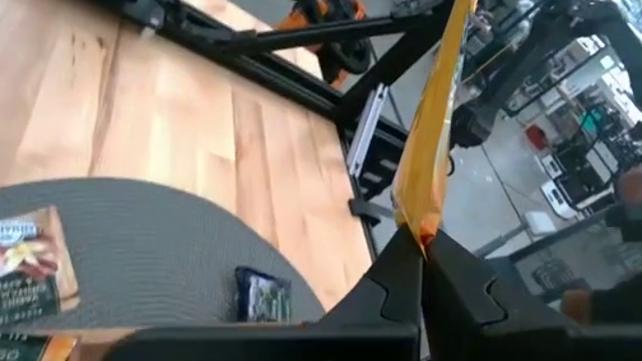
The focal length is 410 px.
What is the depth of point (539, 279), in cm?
171.2
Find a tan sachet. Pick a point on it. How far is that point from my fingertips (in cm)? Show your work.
Where the fingertips would meet: at (421, 246), depth ≈ 11.0 cm
Tan sachet: at (24, 279), depth ≈ 26.0 cm
Forward = object depth - fingertip depth = 26.0 - 11.0 = 15.0 cm
Right of the fingertips ≈ -23.9 cm
Down from the fingertips ≈ 4.8 cm
Total distance = sqrt(forward^2 + right^2 + down^2) = sqrt(15.0^2 + (-23.9)^2 + 4.8^2) = 28.6 cm
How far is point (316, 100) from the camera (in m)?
0.674
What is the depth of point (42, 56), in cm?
37.0
